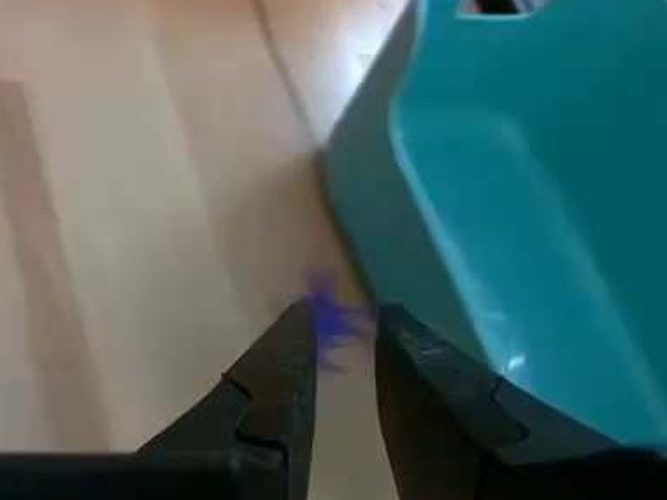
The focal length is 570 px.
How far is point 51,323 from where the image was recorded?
138 mm

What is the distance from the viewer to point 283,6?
22.7 cm

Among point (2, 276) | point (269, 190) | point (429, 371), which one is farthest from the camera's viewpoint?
point (269, 190)

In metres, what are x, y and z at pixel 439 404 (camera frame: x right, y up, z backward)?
(0.013, -0.019, -0.073)

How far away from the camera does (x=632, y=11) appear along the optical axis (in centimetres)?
21.2

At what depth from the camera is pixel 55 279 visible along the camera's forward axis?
142mm

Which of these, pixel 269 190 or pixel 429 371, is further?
pixel 269 190

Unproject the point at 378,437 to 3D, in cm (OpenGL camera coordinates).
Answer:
(1.3, -5.6, -17.2)

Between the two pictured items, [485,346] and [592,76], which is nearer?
[485,346]

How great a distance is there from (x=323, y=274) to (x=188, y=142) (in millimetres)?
60

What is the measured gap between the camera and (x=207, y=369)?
154mm

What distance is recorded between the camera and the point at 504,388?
0.074 metres

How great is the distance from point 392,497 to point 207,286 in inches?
3.21

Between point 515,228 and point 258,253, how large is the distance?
115 mm

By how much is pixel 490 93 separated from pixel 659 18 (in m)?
0.063

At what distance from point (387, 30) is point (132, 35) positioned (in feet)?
0.385

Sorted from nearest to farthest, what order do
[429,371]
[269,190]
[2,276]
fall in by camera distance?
[429,371] < [2,276] < [269,190]

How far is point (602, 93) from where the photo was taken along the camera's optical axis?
0.230m

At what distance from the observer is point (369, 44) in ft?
0.799

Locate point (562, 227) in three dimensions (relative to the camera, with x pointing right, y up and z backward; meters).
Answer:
(0.098, 0.010, -0.249)

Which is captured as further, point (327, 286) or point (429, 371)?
point (327, 286)

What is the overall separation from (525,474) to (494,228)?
18.5 cm

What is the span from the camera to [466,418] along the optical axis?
0.219 ft
